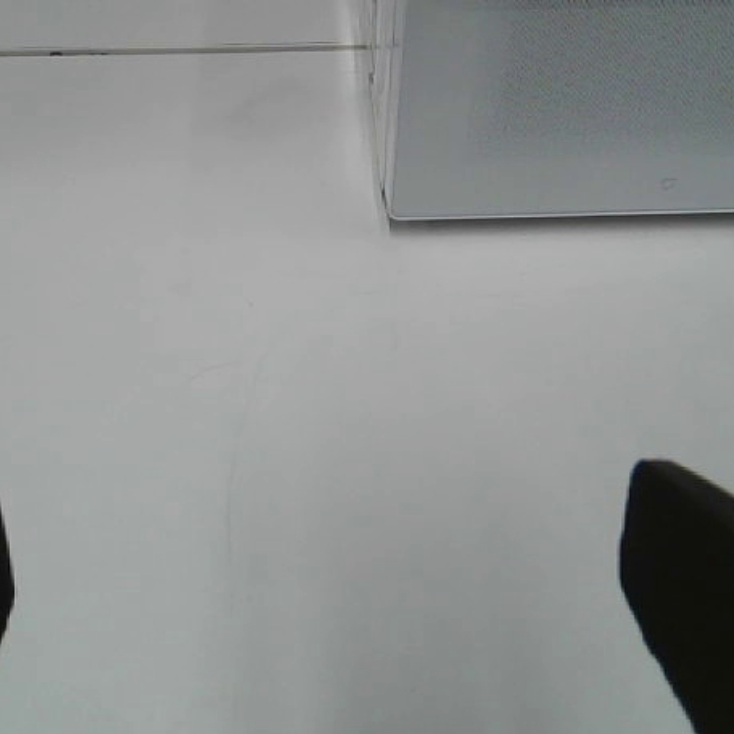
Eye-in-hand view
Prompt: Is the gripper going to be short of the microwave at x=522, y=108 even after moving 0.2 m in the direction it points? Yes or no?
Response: Yes.

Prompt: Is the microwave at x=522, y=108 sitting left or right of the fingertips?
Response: From what I can see, right.

